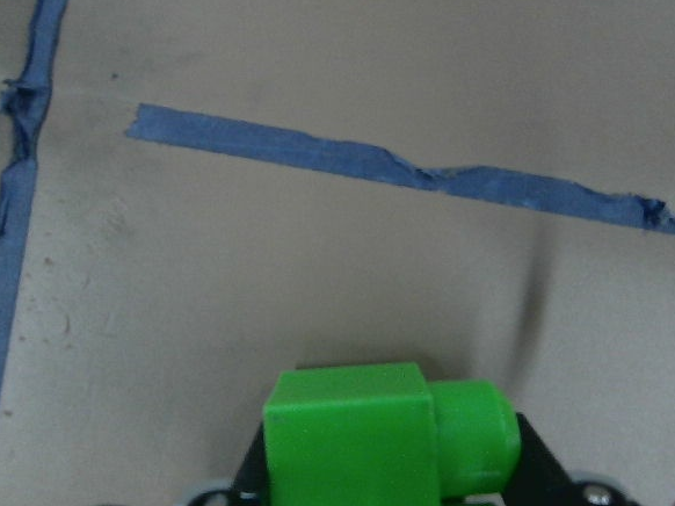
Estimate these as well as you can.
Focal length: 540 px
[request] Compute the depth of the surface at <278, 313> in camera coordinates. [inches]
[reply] 6in
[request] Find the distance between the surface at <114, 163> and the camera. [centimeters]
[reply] 16cm
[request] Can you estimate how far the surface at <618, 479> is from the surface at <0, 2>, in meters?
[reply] 0.23m
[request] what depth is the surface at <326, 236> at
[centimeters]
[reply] 16cm
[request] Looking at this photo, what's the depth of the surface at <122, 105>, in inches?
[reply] 6in
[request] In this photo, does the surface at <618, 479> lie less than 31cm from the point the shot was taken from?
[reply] yes
